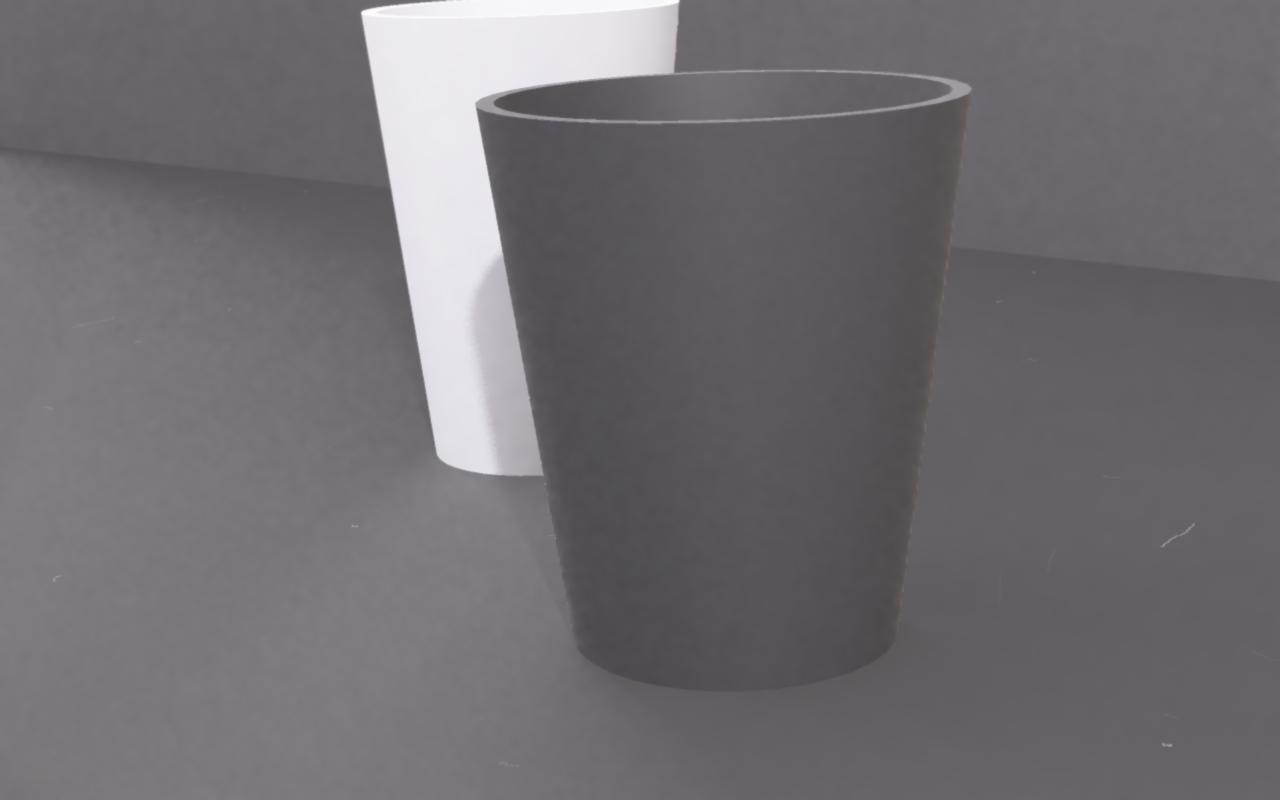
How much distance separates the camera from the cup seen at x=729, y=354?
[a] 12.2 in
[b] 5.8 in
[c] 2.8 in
[a] 12.2 in
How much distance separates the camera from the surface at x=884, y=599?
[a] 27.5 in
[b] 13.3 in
[b] 13.3 in
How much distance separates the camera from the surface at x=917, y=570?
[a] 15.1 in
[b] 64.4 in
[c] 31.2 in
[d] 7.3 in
[a] 15.1 in
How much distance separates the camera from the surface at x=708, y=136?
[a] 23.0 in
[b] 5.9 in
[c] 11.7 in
[c] 11.7 in
